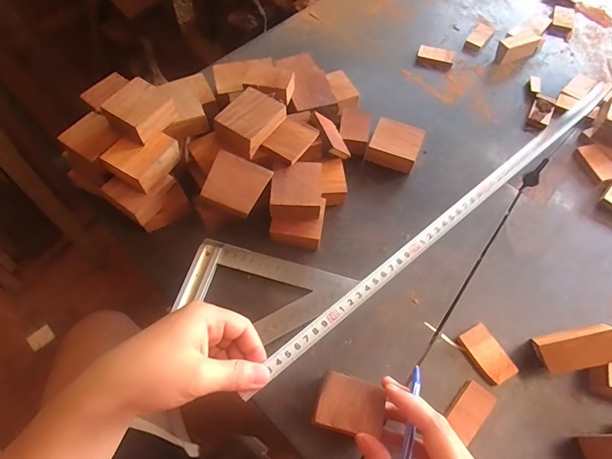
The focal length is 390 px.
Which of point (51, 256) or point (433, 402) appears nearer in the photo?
point (433, 402)

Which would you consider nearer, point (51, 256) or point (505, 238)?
point (505, 238)

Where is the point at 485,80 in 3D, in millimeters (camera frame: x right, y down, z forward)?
(273, -227, 601)

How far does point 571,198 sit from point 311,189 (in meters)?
0.33

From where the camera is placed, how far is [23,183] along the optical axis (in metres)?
1.20

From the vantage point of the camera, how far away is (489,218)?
1.566ft

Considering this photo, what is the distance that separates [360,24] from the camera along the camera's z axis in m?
0.65

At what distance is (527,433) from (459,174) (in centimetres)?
29.3

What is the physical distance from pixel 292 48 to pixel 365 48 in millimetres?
117

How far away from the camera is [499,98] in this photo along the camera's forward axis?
577 mm

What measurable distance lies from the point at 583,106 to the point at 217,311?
432mm

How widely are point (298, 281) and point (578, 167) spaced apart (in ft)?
1.31

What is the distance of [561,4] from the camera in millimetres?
684

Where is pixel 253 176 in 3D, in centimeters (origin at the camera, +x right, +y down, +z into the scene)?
(-5.6, -5.6, 40.6)

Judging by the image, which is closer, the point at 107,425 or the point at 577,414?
the point at 107,425

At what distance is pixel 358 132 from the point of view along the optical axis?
508 mm

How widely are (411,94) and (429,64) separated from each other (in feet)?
0.24

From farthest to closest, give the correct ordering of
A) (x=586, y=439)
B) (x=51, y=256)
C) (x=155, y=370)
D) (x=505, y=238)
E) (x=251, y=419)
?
(x=51, y=256) → (x=251, y=419) → (x=505, y=238) → (x=586, y=439) → (x=155, y=370)

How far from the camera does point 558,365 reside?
367 millimetres

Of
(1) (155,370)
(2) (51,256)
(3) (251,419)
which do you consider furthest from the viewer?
(2) (51,256)

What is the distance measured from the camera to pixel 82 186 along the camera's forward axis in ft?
1.57

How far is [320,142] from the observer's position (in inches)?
18.01

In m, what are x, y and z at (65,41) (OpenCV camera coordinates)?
(-0.769, -0.600, 1.216)
